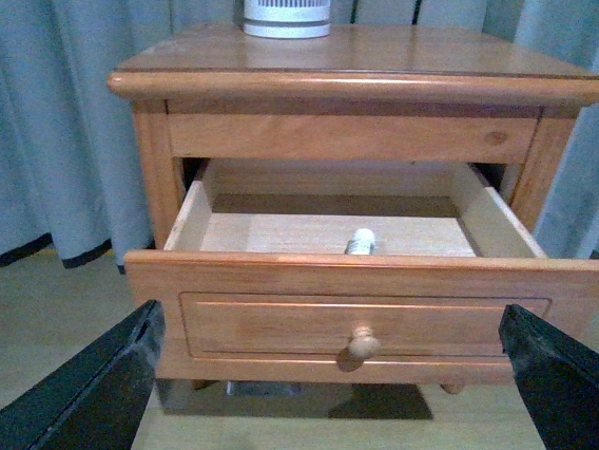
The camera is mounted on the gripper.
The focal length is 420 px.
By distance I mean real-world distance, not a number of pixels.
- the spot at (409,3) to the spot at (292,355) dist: 61 cm
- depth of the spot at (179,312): 35 cm
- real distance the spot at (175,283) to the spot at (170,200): 17 cm
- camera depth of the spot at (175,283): 34 cm
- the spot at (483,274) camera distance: 33 cm
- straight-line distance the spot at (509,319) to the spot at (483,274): 25 cm
